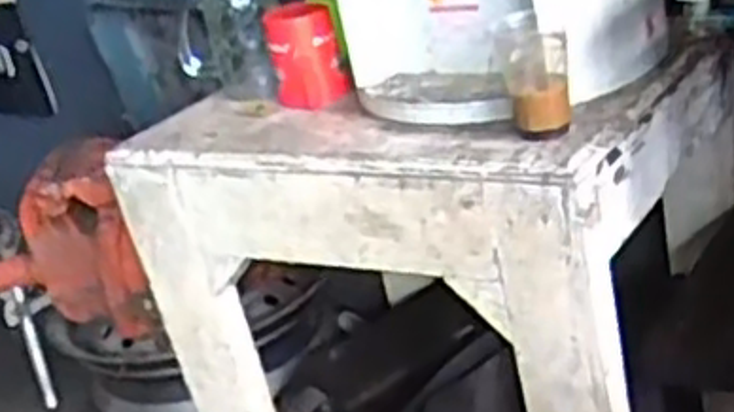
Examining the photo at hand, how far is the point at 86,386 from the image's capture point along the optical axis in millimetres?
1406

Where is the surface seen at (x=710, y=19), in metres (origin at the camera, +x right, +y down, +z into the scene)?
(0.232, -0.126, 0.740)

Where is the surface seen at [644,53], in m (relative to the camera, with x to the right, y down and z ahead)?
(0.244, -0.134, 0.967)

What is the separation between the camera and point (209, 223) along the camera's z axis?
3.403 ft

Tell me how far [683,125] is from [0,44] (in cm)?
116.1

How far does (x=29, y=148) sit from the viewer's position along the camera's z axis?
76.10 inches

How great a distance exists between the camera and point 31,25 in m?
1.722

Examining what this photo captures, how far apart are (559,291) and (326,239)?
21.5 centimetres

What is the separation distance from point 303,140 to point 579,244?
281mm

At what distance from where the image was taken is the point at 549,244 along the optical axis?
832 millimetres

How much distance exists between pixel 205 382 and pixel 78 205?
0.294 metres

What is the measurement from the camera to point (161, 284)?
1.155 metres

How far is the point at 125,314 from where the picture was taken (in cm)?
131.7

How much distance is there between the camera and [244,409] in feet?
3.786

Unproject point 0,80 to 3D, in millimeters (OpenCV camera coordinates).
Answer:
(-572, -198, 1858)

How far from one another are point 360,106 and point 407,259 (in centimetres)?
18.0

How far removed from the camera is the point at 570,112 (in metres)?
0.873
